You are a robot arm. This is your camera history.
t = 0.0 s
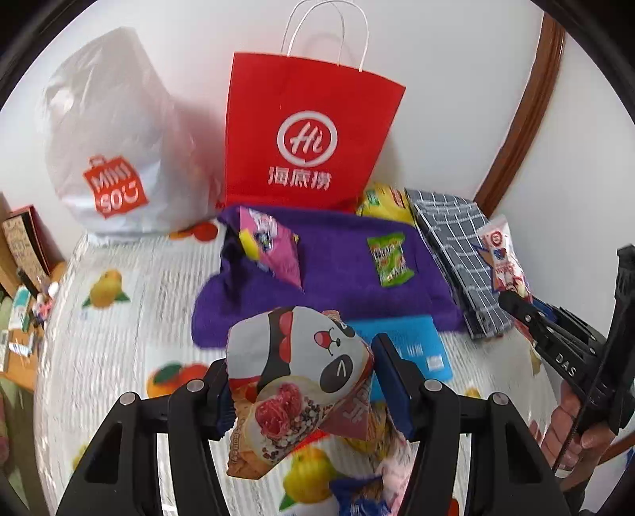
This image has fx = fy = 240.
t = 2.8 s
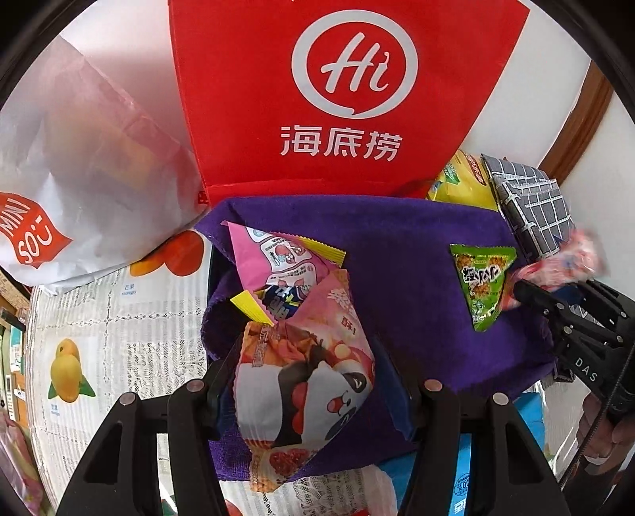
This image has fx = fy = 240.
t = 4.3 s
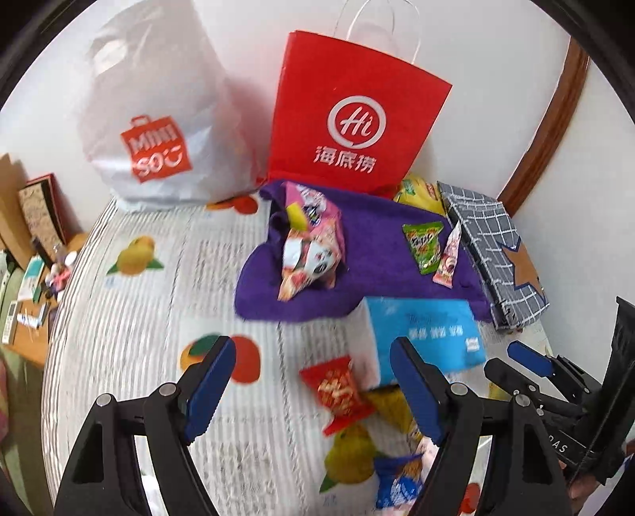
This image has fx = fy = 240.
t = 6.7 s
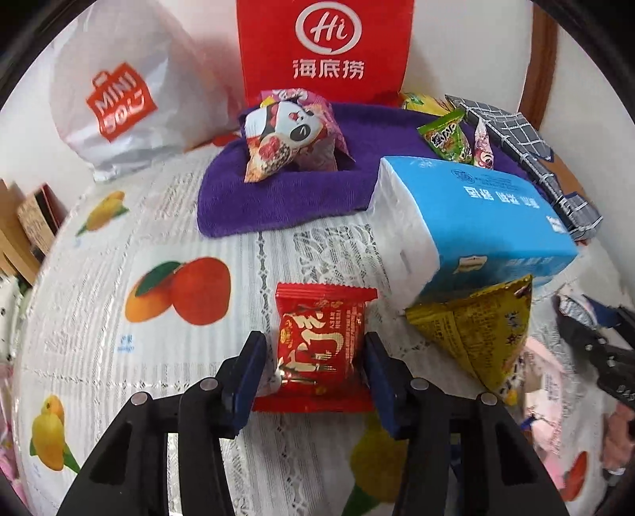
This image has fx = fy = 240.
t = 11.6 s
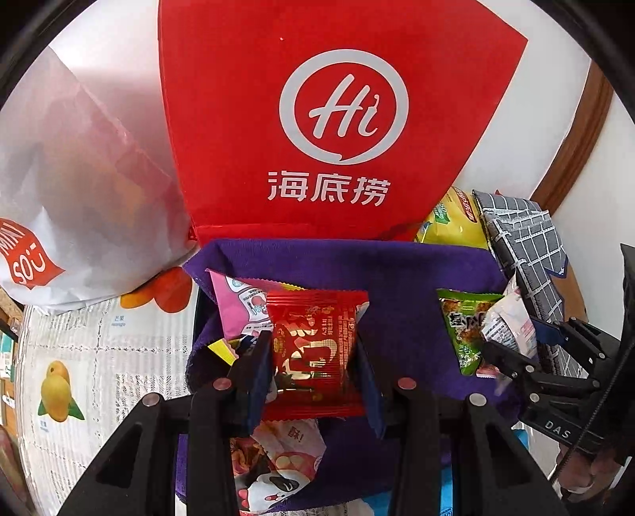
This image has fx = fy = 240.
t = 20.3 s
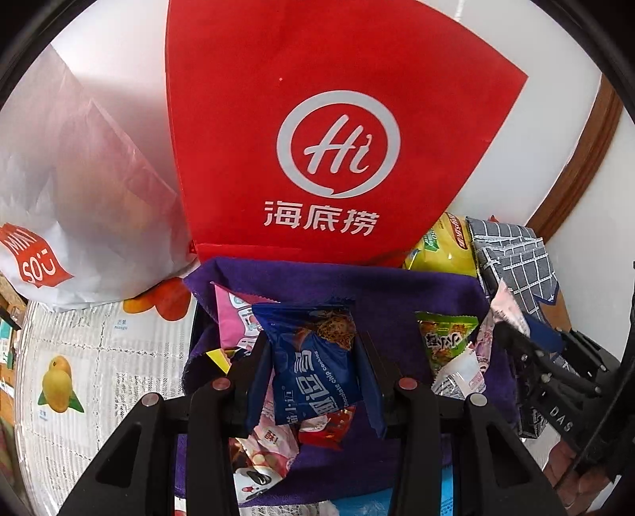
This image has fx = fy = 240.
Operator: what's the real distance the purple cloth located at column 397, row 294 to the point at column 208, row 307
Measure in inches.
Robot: 7.8 in
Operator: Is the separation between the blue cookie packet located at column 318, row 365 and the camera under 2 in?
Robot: no
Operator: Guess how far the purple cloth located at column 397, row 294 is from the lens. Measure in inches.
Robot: 10.5 in
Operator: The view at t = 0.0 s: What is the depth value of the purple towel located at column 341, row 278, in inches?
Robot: 14.0 in
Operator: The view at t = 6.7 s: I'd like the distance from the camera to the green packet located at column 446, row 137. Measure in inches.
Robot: 9.2 in
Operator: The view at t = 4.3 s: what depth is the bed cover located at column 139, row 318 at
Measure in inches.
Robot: 8.6 in
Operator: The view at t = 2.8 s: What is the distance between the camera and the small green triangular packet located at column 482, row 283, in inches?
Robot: 7.5 in
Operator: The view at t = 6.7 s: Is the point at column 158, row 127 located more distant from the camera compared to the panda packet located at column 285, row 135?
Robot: yes
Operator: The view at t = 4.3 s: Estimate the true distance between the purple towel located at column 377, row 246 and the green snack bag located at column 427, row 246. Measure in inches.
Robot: 3.1 in
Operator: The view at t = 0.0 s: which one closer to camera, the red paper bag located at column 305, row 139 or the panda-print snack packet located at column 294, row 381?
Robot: the panda-print snack packet
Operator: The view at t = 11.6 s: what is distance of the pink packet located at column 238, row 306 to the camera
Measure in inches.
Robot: 5.3 in
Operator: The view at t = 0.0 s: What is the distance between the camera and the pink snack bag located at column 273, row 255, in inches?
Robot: 11.6 in
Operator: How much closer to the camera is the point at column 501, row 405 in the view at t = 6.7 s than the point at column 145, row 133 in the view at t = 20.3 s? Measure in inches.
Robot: 5.3 in
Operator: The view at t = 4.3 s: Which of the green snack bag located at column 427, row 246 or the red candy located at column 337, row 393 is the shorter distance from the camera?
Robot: the red candy
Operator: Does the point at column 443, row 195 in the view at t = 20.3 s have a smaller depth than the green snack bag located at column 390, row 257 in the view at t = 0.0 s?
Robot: yes
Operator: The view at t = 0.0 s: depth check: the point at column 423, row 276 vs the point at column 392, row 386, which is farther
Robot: the point at column 423, row 276
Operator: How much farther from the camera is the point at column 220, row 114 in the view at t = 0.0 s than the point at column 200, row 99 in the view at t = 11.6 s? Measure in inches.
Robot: 9.1 in
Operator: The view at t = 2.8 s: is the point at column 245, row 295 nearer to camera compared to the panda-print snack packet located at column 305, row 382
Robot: no
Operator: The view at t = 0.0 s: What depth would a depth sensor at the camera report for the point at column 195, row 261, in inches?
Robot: 12.6 in
